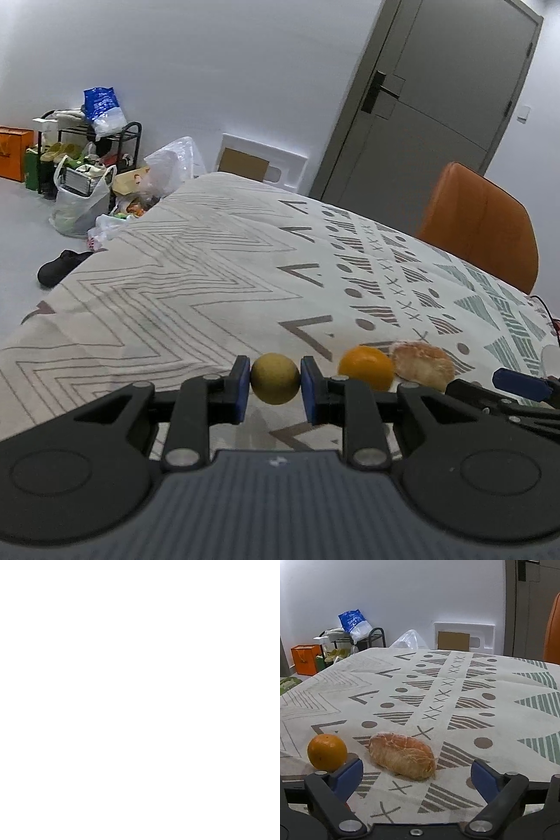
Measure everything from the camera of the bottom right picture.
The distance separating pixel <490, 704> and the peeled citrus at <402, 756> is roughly 0.137 meters.
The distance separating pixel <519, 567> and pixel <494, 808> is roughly 1.589 meters.
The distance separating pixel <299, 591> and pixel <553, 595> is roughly 2.372 meters.
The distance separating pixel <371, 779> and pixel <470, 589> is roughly 1.545 meters.
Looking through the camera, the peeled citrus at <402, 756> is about 0.193 meters away.
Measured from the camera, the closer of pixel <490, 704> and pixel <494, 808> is pixel <494, 808>.
